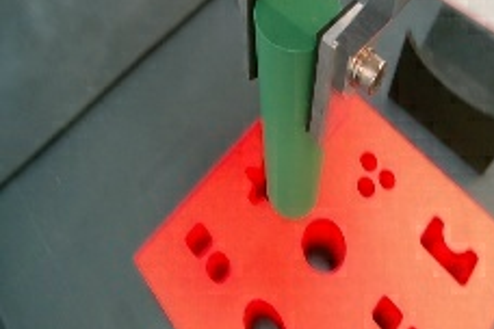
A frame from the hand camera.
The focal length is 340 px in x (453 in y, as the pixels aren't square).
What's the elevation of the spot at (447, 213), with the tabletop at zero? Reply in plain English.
It's 5.0 centimetres up.

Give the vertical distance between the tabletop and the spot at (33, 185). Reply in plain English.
It's 0.0 centimetres up.

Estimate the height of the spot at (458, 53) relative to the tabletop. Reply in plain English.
It's 1.7 centimetres up.

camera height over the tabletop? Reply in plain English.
It's 31.6 centimetres up.

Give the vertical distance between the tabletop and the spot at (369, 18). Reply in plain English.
It's 23.8 centimetres up.

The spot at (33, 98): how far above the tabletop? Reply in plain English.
It's 3.3 centimetres up.

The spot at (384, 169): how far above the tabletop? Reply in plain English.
Its height is 4.9 centimetres.

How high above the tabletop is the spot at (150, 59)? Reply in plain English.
It's 0.0 centimetres up.

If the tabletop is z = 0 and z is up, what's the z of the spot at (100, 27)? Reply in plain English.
It's 4.1 centimetres up.

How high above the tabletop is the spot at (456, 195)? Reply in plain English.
Its height is 5.0 centimetres.

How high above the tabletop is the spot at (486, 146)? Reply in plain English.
It's 3.3 centimetres up.

